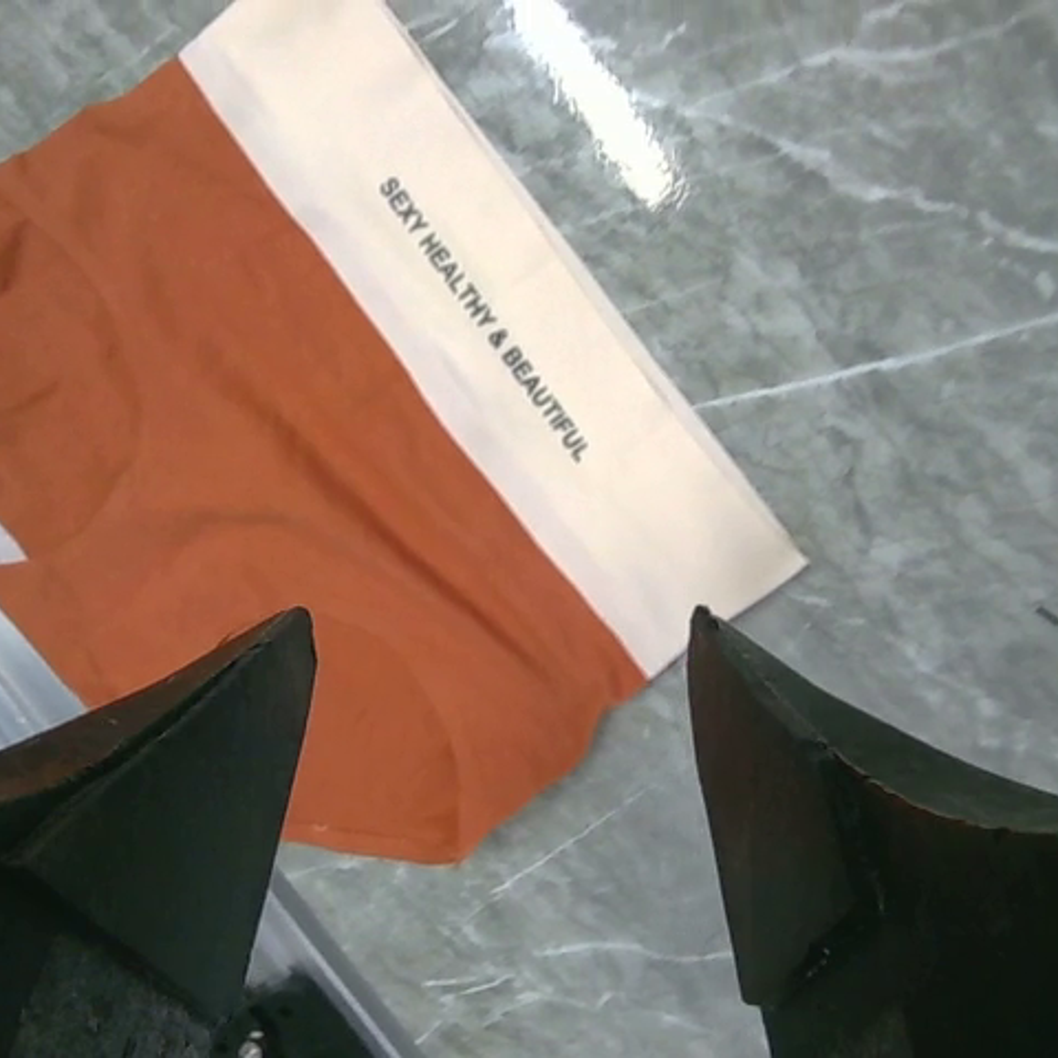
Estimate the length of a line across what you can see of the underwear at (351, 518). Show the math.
Real span: about 32.4 cm
Opposite edges: (55, 131), (554, 782)
Apparent span = sqrt((554 - 55)^2 + (782 - 131)^2) = 820 px
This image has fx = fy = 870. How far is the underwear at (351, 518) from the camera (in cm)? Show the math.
Distance = focal length * real span / apparent span = 870 * 32.4 / 820 = 34.4 cm
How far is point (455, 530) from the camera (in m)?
0.341
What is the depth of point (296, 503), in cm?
34.9
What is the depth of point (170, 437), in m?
0.352
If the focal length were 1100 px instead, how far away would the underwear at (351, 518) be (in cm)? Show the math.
Distance = focal length * real span / apparent span = 1100 * 32.4 / 820 = 43.5 cm
